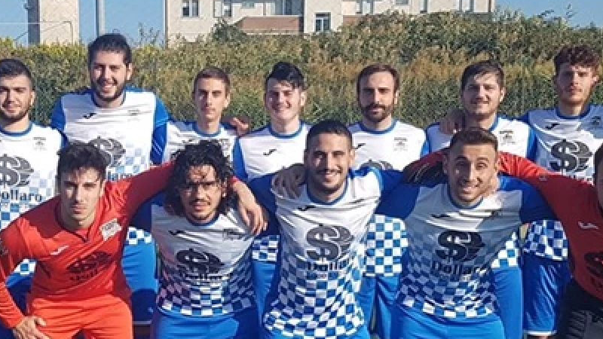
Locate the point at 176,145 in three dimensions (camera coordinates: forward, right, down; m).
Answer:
(5.24, -0.73, -0.14)

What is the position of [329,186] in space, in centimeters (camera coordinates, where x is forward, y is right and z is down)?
(381, 11, 7)

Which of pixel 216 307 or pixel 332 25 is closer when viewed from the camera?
pixel 216 307

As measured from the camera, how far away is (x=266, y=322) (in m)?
3.89

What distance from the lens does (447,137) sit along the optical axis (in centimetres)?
523

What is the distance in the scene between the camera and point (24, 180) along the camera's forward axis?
15.8 feet

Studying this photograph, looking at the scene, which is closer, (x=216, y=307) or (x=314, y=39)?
(x=216, y=307)

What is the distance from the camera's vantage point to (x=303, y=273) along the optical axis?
3856mm

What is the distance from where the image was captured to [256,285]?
4.37 metres

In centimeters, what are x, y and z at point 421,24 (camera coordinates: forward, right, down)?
(2619, 333, -405)

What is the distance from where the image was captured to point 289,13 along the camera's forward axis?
52.6 meters

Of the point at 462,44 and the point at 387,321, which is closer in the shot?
the point at 387,321

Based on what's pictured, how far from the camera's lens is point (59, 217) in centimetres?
398

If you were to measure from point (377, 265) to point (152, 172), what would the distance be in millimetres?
1378

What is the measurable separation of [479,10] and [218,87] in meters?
50.4

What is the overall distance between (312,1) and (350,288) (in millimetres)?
49024

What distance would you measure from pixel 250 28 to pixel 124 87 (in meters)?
46.9

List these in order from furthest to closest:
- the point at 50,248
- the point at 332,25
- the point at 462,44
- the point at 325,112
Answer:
the point at 332,25 > the point at 462,44 > the point at 325,112 > the point at 50,248

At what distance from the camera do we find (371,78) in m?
4.88

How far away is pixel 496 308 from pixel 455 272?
1.33ft

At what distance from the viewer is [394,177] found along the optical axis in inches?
166

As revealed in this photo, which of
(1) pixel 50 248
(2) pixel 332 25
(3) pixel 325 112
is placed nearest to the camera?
(1) pixel 50 248

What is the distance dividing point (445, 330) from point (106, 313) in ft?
5.06
